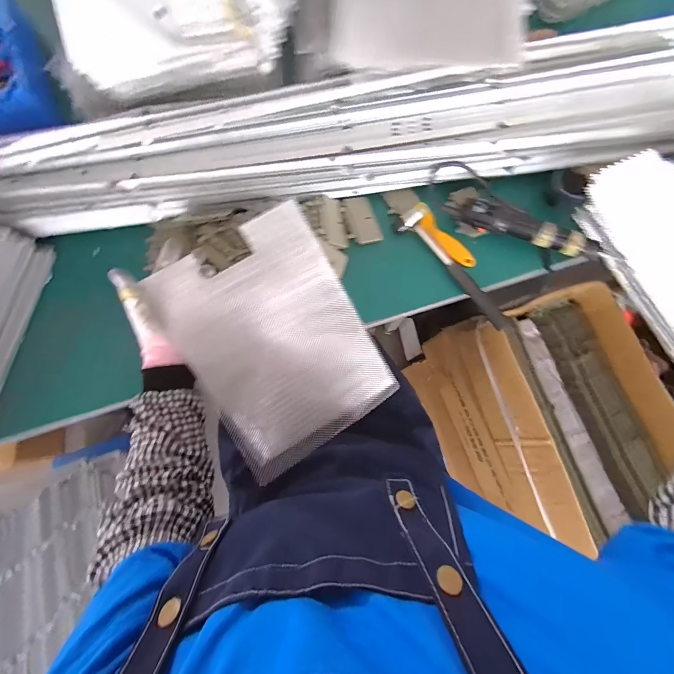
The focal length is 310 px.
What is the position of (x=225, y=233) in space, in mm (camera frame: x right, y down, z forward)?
(-171, -158, 477)

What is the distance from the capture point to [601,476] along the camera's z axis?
25.09 inches

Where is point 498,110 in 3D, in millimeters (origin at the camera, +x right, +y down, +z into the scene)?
(260, -367, 509)

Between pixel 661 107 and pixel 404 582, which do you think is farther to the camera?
pixel 661 107

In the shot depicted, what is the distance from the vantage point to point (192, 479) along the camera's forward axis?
0.392 meters

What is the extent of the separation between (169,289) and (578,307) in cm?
79.7

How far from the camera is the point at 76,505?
0.584 m

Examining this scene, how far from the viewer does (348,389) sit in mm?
500

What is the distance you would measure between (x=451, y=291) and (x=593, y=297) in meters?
0.417

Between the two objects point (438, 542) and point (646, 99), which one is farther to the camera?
point (646, 99)

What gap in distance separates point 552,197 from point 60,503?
100.2cm

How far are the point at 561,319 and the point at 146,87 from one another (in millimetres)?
867

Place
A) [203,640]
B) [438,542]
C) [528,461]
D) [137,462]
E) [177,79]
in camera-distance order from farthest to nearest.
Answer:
[528,461] → [177,79] → [137,462] → [438,542] → [203,640]

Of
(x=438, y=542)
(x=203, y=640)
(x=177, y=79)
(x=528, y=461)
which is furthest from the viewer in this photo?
(x=528, y=461)

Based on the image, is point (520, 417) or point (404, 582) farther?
point (520, 417)

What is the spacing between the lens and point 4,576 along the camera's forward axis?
1.365 feet

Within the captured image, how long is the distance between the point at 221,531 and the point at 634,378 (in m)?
0.782

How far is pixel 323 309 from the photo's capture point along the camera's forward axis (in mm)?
486

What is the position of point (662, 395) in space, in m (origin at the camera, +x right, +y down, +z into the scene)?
(0.601, 0.107, 0.578)

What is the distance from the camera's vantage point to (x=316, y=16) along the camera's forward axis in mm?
462

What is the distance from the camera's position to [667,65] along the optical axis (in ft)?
1.642

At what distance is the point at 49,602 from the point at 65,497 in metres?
0.156

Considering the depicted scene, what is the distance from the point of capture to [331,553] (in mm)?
235
